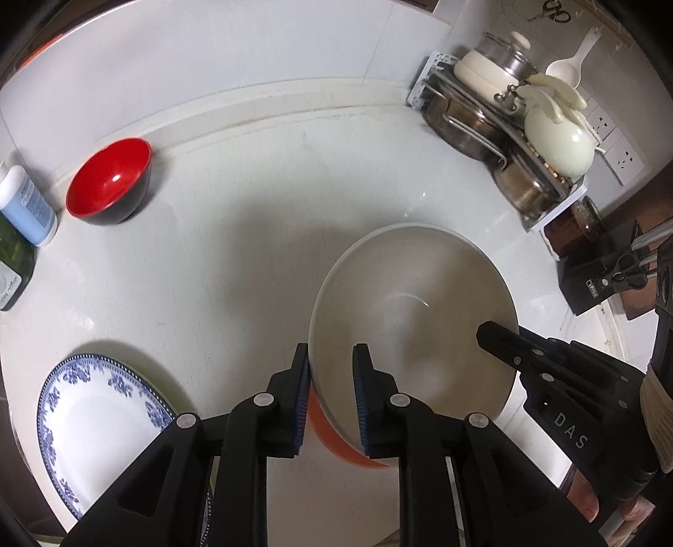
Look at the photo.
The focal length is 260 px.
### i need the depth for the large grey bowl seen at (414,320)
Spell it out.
Seventeen centimetres

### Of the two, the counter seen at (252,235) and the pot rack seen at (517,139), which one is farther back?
The pot rack

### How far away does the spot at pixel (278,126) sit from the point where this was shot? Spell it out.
Thirty-four centimetres

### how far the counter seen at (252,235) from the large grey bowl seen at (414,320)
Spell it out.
Eighteen centimetres

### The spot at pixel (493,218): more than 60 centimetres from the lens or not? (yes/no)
No

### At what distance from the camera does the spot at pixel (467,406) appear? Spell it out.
Fourteen centimetres

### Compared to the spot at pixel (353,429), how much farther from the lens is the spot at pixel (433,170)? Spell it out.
Twenty-seven centimetres

